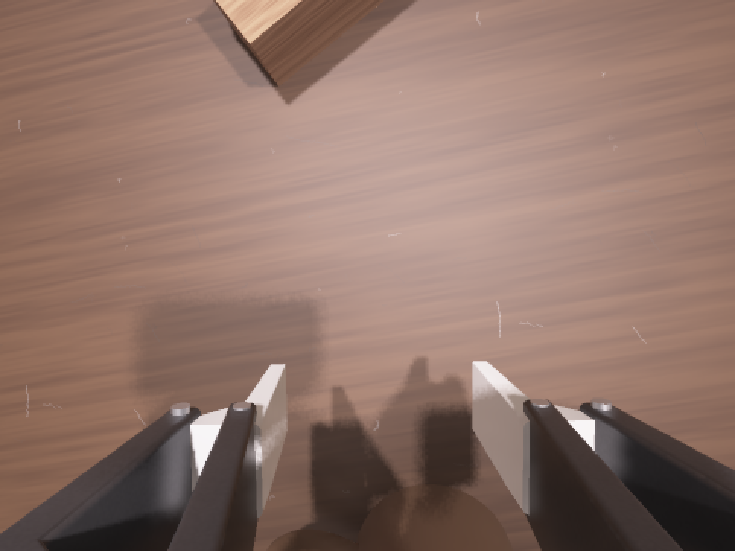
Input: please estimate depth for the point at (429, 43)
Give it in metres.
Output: Estimated at 0.248 m.
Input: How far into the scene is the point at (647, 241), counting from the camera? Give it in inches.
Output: Estimated at 9.5 in.
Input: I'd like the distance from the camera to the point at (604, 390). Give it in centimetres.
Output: Somewhere near 24.5 cm.
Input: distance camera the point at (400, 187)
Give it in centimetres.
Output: Maybe 25.0 cm.
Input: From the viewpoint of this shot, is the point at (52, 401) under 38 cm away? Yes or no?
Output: Yes.
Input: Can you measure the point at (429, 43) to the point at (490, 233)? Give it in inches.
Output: About 3.9 in.
